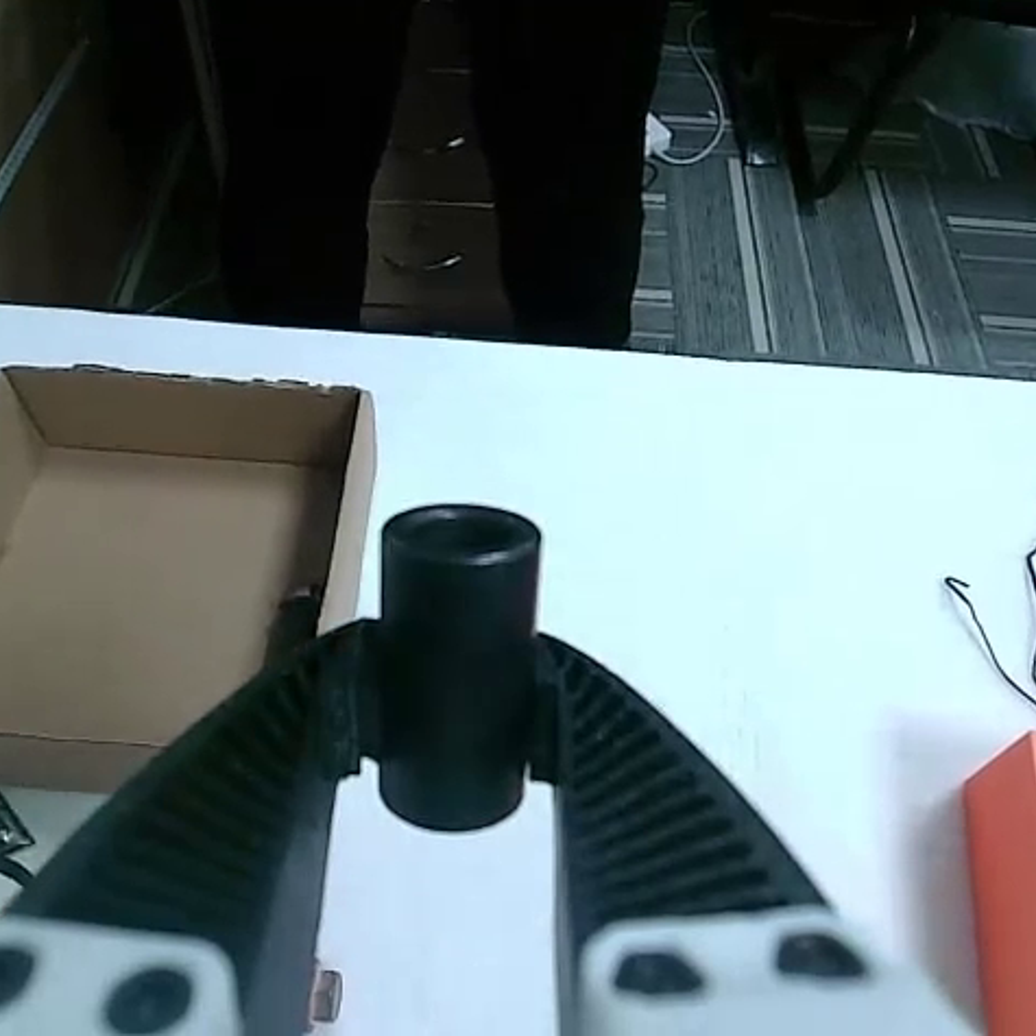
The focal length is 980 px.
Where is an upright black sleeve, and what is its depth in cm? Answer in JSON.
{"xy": [459, 655], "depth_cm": 13.4}
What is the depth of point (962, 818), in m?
0.344
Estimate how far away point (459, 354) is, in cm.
46.0
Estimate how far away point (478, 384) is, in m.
0.451
